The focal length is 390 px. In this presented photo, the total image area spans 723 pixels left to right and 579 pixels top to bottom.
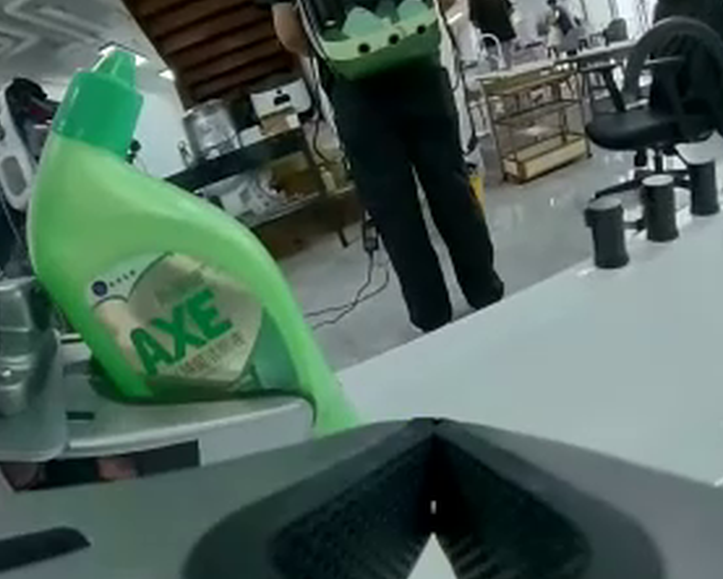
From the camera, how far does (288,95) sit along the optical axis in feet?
11.139

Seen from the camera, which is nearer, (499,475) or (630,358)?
(499,475)

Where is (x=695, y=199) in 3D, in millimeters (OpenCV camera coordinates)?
(475, -117, 431)

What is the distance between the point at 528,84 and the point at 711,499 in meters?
2.958

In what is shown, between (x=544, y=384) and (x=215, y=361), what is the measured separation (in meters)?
0.306

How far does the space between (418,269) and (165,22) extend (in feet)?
11.758

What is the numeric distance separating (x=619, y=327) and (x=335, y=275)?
6.307ft

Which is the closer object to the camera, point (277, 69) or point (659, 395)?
point (659, 395)

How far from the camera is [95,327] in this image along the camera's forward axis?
0.143m

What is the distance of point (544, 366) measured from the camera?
1.207 feet

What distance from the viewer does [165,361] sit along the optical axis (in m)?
0.154

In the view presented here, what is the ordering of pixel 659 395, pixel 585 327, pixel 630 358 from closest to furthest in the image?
1. pixel 659 395
2. pixel 630 358
3. pixel 585 327

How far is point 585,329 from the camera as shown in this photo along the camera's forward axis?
381 mm

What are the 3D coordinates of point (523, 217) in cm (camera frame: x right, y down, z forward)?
(87.7, -38.2, 199.7)

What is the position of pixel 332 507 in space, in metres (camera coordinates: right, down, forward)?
(-0.006, 0.041, 0.072)

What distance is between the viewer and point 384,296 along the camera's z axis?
6.014 ft

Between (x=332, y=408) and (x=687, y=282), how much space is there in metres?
0.425

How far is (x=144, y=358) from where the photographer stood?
0.151 meters

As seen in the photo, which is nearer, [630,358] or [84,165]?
[84,165]

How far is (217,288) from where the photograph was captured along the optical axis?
0.495ft

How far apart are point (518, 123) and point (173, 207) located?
2869mm

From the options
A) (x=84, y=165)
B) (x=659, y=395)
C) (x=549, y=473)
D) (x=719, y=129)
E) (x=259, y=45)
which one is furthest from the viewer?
(x=259, y=45)

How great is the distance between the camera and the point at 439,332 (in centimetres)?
47.7
